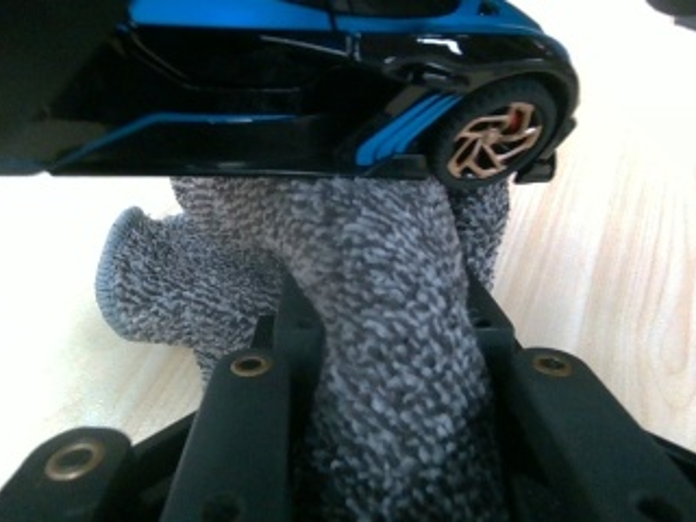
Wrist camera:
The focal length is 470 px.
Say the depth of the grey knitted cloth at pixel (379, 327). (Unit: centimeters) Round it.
7 cm.
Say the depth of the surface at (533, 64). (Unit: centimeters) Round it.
7 cm.
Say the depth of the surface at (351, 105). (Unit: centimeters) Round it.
7 cm.
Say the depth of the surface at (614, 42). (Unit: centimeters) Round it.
28 cm.
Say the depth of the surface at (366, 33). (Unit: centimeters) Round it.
6 cm.
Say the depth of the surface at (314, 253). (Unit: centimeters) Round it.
8 cm.
